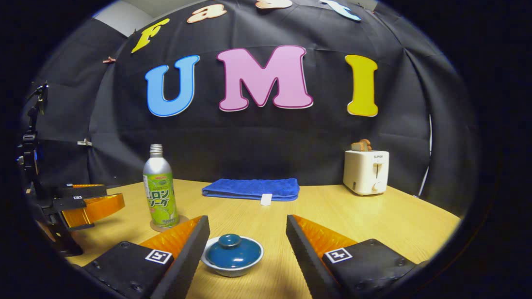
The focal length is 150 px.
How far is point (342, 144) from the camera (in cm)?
58.9
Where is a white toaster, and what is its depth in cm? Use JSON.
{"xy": [366, 171], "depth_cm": 40.2}
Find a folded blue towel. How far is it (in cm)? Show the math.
Location: (251, 188)
Endpoints: (201, 190), (299, 189)
Size in pixels = sqrt((299 - 201)^2 + (190 - 189)^2) = 98 px
Actual size ≈ 37.4 cm
Depth = focal length * actual size / size in pixels = 150 * 37.4 / 98 = 57.2 cm
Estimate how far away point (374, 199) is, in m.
0.359
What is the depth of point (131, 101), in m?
0.727
